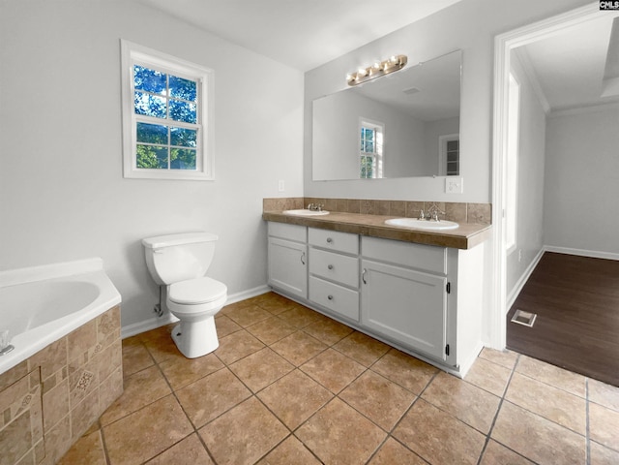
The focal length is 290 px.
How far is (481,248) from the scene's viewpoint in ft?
6.38

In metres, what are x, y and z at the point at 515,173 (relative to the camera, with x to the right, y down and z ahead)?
(1.98, -0.56, 2.81)

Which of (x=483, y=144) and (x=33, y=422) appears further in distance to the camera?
(x=483, y=144)

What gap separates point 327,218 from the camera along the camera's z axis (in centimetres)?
239

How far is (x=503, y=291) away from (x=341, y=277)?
109 cm

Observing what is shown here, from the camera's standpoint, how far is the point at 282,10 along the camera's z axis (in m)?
2.15

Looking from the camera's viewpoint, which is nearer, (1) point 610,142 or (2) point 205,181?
(2) point 205,181

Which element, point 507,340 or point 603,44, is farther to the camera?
point 603,44

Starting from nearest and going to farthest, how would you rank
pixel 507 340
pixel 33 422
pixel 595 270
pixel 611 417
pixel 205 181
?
pixel 33 422, pixel 611 417, pixel 507 340, pixel 205 181, pixel 595 270

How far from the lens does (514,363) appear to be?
182 centimetres

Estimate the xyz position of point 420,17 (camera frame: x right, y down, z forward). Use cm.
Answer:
(83, -160, 219)

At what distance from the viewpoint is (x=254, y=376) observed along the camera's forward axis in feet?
5.62

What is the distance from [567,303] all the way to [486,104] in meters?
2.11

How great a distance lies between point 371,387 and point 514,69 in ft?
9.45

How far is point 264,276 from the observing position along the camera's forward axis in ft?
10.1

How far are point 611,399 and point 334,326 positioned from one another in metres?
1.59

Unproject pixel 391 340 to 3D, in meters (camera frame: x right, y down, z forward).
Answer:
(0.56, 0.74, 2.02)

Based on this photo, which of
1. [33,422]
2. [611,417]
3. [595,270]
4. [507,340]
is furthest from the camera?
[595,270]

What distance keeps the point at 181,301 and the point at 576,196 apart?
5.90 meters

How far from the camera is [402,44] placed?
2.34m

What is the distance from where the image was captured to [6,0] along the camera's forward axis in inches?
63.3

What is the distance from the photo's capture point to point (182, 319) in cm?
187

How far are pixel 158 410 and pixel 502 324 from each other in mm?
2128
